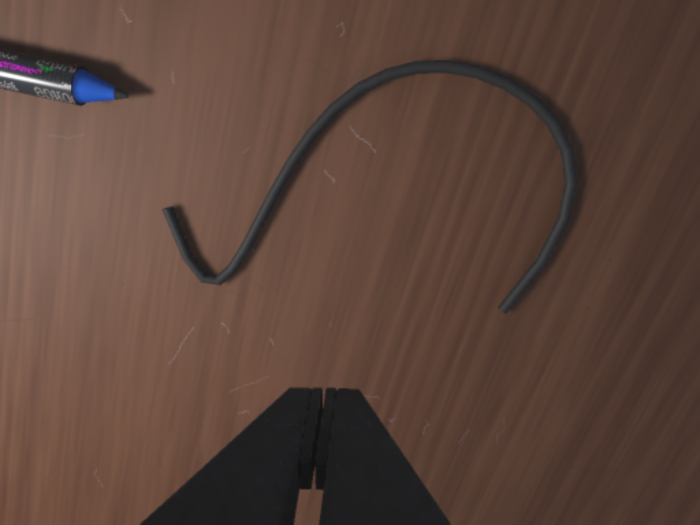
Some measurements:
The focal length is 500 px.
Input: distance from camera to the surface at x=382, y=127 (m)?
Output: 0.244 m
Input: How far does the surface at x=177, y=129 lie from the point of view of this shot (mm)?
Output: 247 mm
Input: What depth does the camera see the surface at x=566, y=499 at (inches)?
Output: 12.3 in
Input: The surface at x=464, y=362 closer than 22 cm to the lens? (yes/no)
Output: no
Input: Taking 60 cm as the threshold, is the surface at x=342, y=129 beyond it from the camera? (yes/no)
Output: no
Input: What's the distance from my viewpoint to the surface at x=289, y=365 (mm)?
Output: 289 mm
